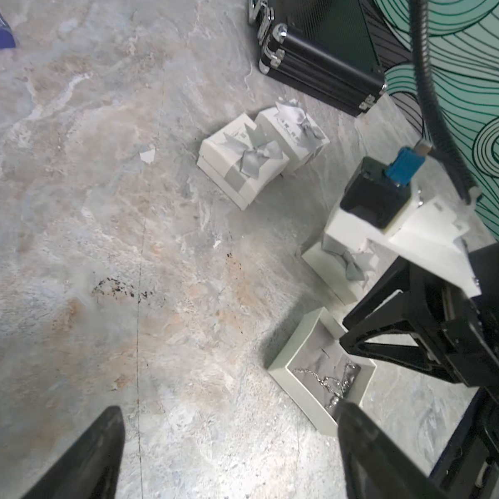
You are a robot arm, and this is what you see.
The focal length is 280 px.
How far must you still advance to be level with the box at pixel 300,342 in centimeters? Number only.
12.9
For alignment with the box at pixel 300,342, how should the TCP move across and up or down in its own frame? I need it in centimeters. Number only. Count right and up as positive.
6.2, -9.1
